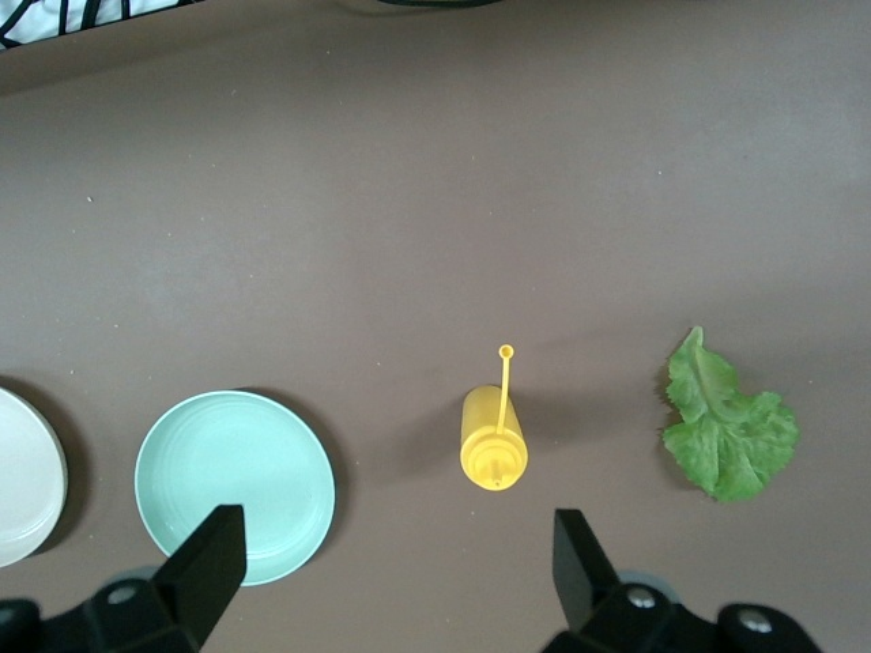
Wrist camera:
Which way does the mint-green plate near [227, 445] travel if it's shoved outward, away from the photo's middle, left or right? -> left
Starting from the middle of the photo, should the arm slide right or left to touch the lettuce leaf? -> right
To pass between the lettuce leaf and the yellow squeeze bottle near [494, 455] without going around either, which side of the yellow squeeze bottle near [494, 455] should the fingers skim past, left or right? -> right
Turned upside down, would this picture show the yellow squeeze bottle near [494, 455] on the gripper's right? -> no
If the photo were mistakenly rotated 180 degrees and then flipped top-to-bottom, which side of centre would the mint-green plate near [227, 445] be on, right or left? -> right
